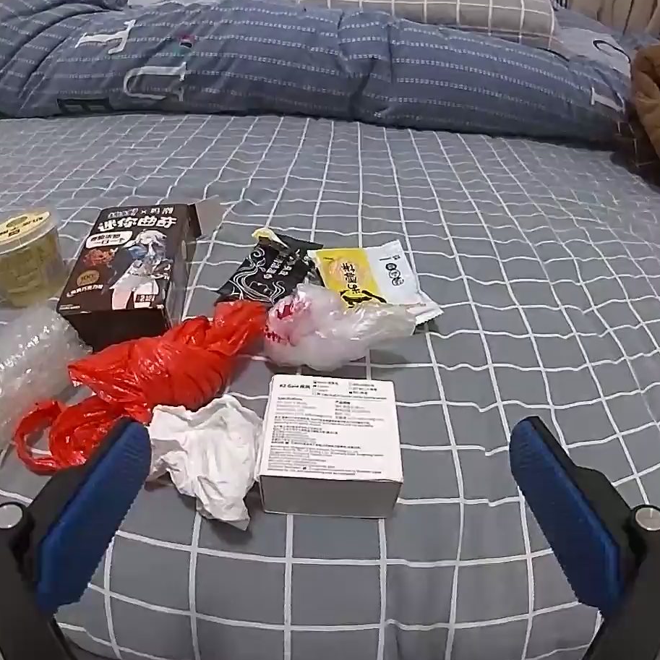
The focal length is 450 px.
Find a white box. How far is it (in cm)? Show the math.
Position in the image: (332, 444)
Opposite edges: (259, 443), (400, 450)
Apparent size = √((400 - 259)² + (450 - 443)²) = 141 px
True size ≈ 7.2 cm
Distance = focal length × true size / apparent size = 450 × 7.2 / 141 = 23.0 cm
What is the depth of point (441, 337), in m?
0.35
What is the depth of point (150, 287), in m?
0.31
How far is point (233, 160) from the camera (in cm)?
64.1
